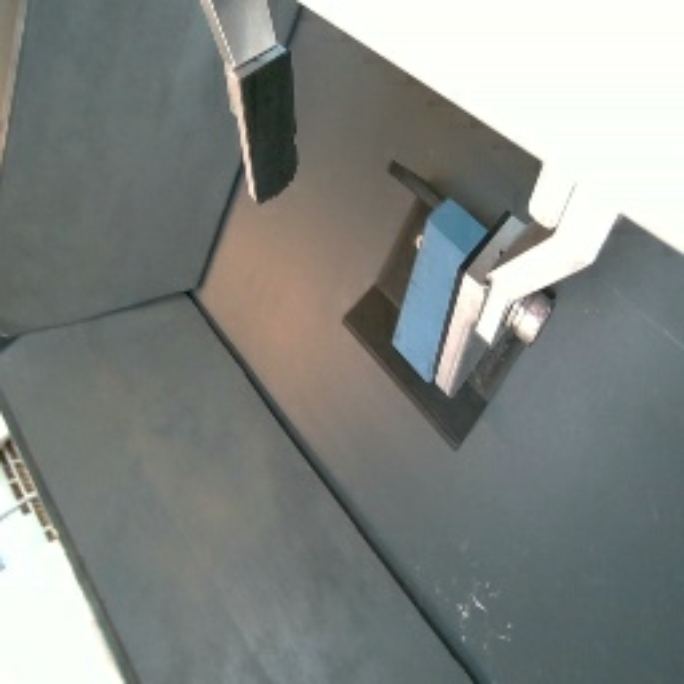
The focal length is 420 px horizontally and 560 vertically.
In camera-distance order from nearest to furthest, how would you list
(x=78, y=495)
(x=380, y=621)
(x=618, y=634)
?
1. (x=618, y=634)
2. (x=380, y=621)
3. (x=78, y=495)

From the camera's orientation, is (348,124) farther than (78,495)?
No

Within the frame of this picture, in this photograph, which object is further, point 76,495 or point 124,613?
point 76,495

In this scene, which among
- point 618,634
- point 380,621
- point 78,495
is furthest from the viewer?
point 78,495

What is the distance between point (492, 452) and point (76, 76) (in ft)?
1.45

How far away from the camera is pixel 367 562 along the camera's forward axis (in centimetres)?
37.6

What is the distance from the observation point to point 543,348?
0.31 m

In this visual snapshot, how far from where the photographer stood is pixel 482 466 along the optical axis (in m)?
0.34

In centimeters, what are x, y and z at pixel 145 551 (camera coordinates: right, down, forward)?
(-17.3, 14.5, 38.1)

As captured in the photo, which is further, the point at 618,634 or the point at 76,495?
the point at 76,495

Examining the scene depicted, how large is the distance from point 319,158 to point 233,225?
0.12 metres

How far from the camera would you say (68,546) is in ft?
1.28

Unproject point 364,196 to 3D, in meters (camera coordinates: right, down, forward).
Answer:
(0.027, -0.097, 0.369)

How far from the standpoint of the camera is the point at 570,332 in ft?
0.97

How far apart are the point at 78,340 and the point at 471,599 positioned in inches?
17.64

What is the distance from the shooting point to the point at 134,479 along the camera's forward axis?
40.6cm

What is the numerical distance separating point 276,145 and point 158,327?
1.189 ft

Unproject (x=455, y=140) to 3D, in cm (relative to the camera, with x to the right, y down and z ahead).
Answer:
(9.5, -11.9, 32.7)

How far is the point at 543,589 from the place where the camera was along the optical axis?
31.8 cm

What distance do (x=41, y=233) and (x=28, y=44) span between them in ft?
0.44

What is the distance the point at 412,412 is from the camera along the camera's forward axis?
14.24 inches

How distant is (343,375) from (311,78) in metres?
0.21

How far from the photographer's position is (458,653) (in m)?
0.36
